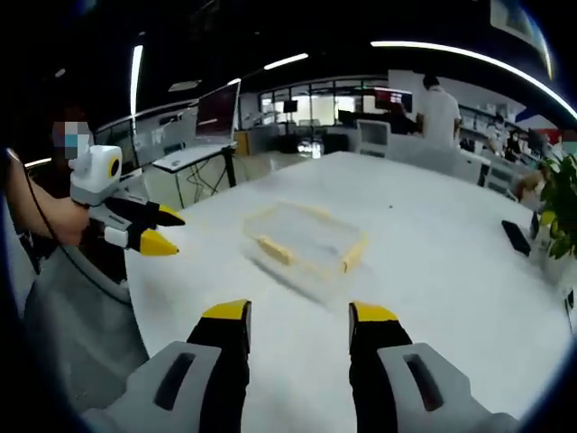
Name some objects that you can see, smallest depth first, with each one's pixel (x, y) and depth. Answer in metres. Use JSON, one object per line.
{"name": "white desk", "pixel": [176, 161], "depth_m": 0.541}
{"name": "computer monitor", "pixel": [216, 111], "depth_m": 0.641}
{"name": "white office chair", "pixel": [373, 135], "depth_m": 1.906}
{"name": "computer monitor", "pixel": [385, 98], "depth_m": 2.460}
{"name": "computer monitor", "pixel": [288, 106], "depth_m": 4.395}
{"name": "computer monitor", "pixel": [345, 117], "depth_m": 4.497}

